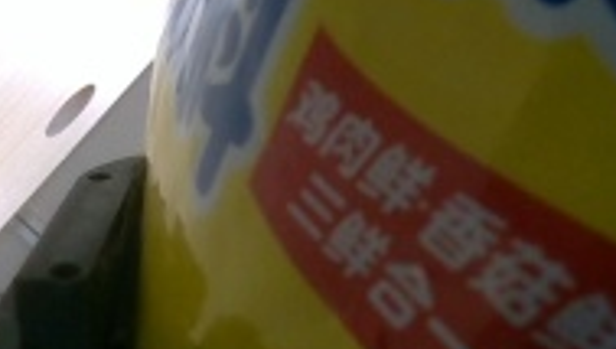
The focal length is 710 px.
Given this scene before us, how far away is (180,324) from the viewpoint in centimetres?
7.3

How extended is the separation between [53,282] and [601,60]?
0.060 metres

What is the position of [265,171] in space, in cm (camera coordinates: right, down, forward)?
(-0.4, 0.0, 6.3)

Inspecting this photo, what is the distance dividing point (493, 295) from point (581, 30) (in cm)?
2.0

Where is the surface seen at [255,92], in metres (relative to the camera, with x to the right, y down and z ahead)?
(-0.005, -0.007, 0.063)

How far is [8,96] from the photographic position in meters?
0.391

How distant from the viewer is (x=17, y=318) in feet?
0.256

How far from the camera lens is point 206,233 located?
0.226 ft

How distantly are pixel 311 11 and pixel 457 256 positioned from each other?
23mm

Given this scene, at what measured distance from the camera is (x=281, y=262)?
0.063m

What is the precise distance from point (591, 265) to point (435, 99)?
0.016 m

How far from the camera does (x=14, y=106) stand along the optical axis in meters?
0.411

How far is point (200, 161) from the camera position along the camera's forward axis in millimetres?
70

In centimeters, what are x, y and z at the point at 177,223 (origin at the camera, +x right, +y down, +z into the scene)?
(-1.4, 0.5, 7.4)

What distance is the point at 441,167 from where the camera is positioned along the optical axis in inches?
2.13

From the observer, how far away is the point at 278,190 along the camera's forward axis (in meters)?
0.062
